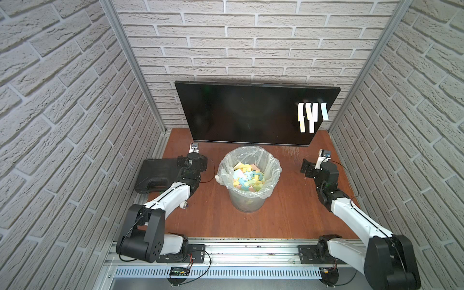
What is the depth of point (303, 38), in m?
0.815
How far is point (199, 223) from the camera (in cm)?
84.1
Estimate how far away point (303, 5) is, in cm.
71.9
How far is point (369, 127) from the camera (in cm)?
89.9
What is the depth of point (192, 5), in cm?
71.9
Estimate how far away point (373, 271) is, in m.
0.426
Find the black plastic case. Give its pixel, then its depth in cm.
(154, 173), 93.2 cm
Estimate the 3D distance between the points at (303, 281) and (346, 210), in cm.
38.1
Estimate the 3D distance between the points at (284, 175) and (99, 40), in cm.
104.5
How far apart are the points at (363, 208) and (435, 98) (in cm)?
60.8
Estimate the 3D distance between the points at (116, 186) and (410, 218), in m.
1.237
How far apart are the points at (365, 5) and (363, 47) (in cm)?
17.8
